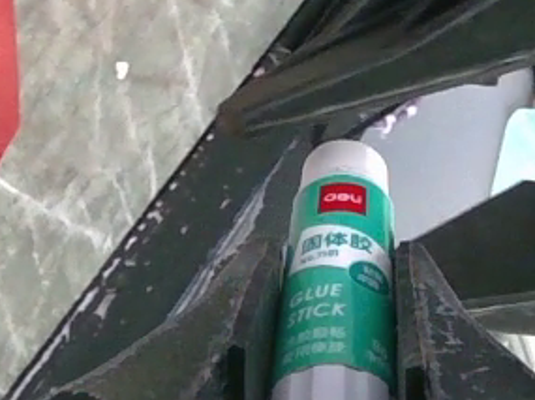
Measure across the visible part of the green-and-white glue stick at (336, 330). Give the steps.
Actual size ≈ 1.4 cm
Edge pixels: (278, 330), (395, 330)
Size in pixels = 395 - 278 = 117 px
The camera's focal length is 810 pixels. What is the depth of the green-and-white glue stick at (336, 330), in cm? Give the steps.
Depth = focal length * actual size / size in pixels = 810 * 1.4 / 117 = 9.7 cm
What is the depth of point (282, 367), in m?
0.09
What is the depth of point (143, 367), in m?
0.09
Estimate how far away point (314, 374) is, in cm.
8.6
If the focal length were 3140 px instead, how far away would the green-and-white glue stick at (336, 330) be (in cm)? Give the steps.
Depth = focal length * actual size / size in pixels = 3140 * 1.4 / 117 = 37.6 cm
